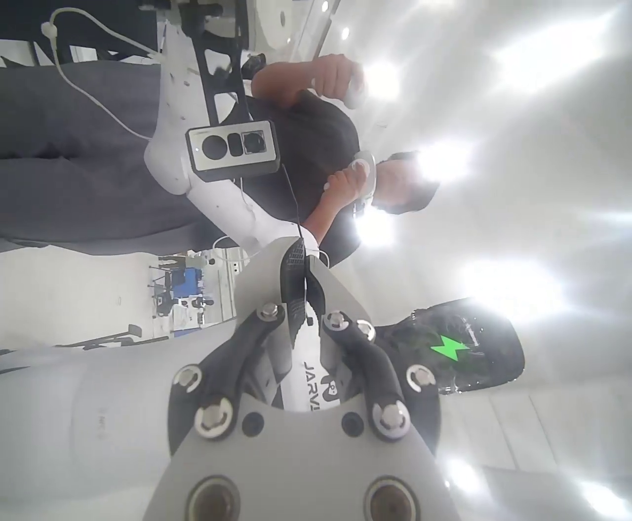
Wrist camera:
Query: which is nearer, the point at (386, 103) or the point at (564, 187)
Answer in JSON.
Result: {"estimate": "point at (564, 187)"}
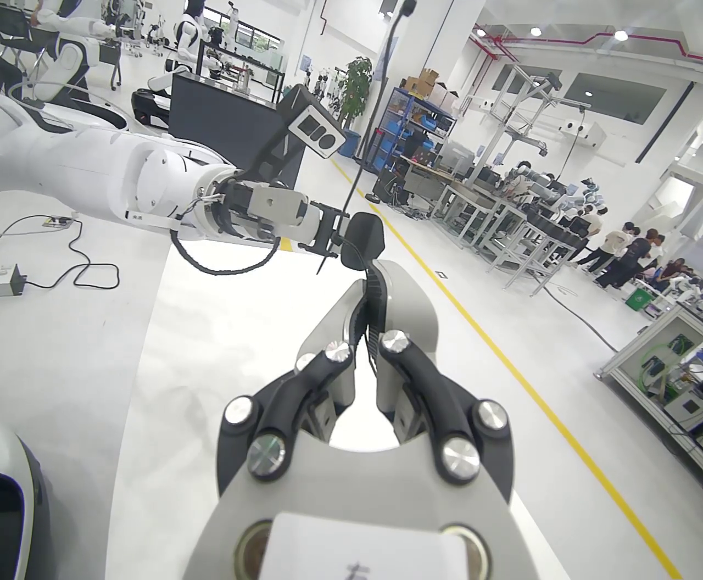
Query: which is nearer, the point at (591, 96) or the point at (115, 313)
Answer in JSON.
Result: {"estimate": "point at (115, 313)"}
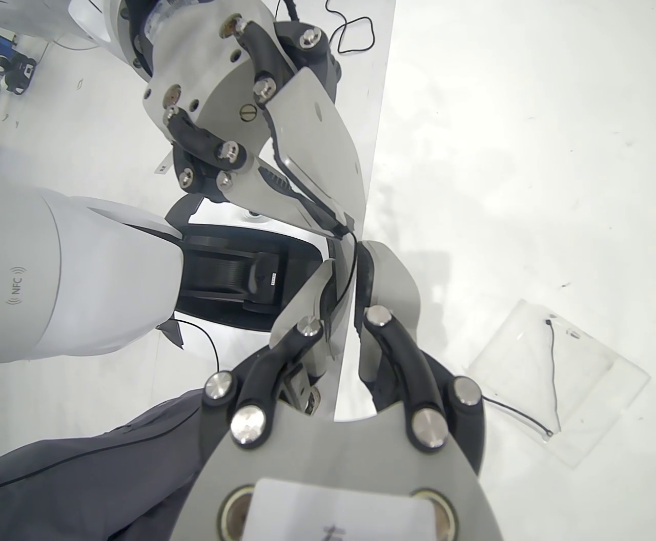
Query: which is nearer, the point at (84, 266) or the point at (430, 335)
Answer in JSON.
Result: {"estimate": "point at (430, 335)"}
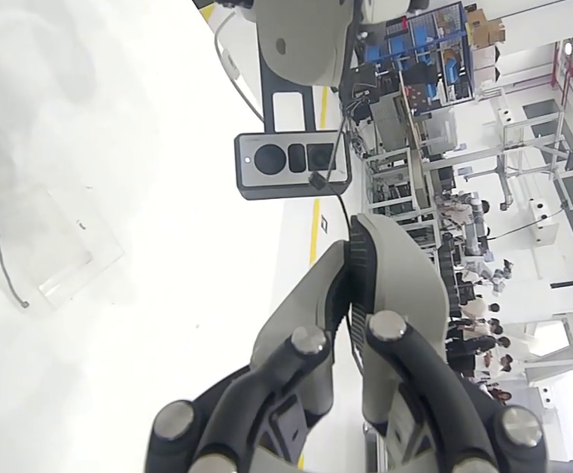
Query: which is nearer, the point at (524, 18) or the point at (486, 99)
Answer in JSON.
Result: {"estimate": "point at (524, 18)"}
